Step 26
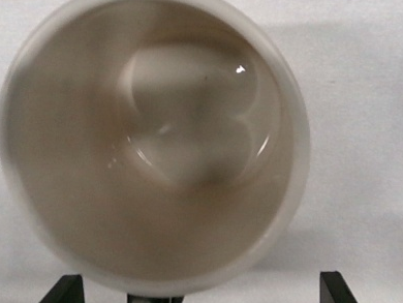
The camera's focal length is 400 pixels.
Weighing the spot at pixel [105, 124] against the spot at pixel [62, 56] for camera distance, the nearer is the spot at pixel [62, 56].
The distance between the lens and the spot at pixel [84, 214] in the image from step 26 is 6.1 inches.
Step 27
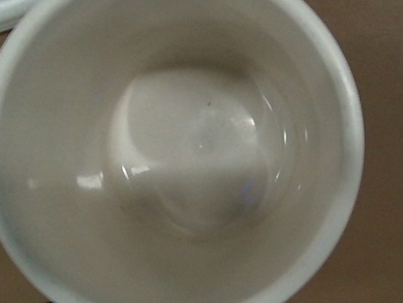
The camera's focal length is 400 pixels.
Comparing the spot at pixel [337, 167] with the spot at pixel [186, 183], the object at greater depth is the spot at pixel [186, 183].
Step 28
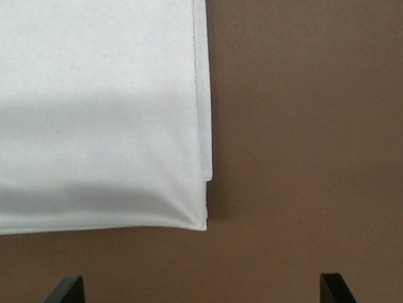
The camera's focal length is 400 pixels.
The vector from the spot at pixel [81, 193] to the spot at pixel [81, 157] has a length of 1.3 inches.
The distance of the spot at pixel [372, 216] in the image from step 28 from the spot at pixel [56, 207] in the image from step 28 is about 11.6 inches.
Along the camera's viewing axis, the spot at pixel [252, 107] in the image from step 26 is 7.4 inches out.
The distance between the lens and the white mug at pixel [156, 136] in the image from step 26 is 7.8 inches.
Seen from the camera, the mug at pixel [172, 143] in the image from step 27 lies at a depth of 6.8 inches.
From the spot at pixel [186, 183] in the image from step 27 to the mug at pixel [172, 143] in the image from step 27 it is 0.7 inches.
